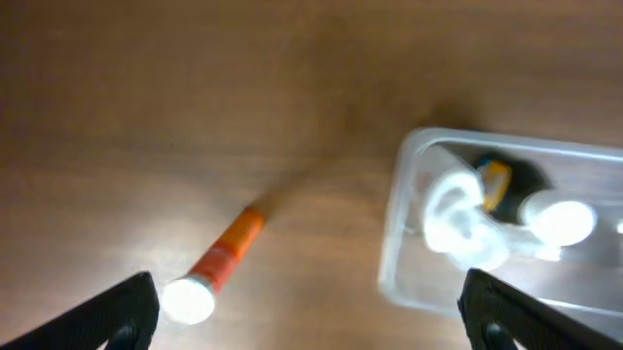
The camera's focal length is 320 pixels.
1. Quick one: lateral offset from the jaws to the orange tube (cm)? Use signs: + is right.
-7.3
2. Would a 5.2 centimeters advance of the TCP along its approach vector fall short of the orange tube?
yep
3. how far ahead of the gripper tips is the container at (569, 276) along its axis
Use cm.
16.5
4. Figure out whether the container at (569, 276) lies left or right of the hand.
right
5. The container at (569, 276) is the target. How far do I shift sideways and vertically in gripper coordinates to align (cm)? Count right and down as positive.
[25.6, 15.4]
